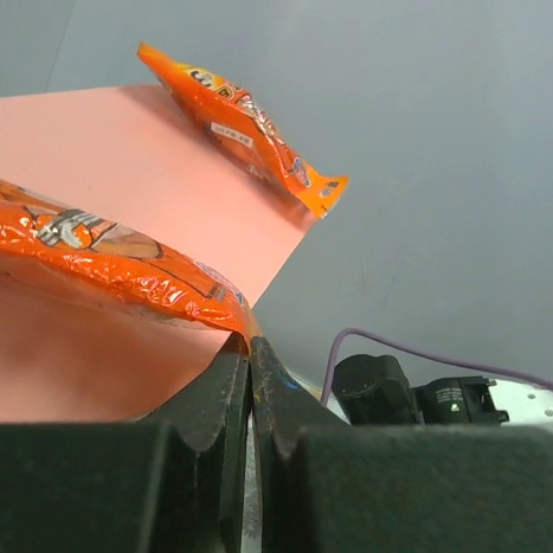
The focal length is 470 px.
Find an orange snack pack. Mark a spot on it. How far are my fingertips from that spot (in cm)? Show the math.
Where the fingertips would meet: at (249, 344), depth ≈ 14.9 cm
Orange snack pack: at (222, 107), depth ≈ 33.2 cm
Ahead = object depth - fingertip depth = 33.2 - 14.9 = 18.3 cm
Right of the fingertips ≈ -2.1 cm
Down from the fingertips ≈ -14.8 cm
Straight-line distance = √(ahead² + right² + down²) = √(18.3² + (-2.1)² + (-14.8)²) = 23.6 cm
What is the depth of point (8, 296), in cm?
15.9
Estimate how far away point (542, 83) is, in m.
0.543
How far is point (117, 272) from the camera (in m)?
0.132
